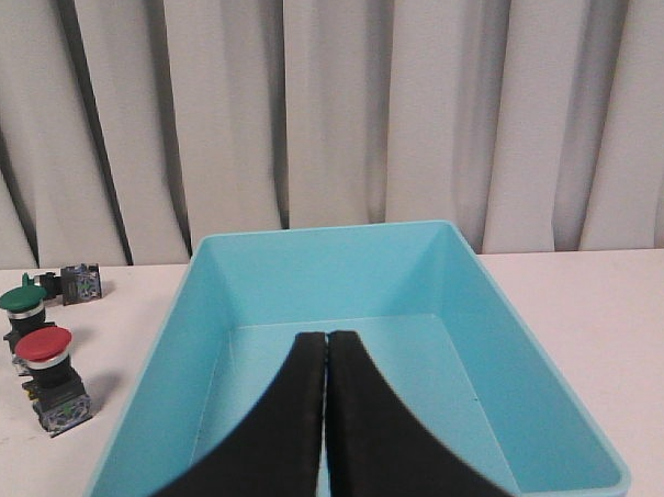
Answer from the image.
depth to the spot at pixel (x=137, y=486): 0.290 meters.
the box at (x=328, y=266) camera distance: 0.521 meters.
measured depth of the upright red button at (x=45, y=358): 0.399 meters.
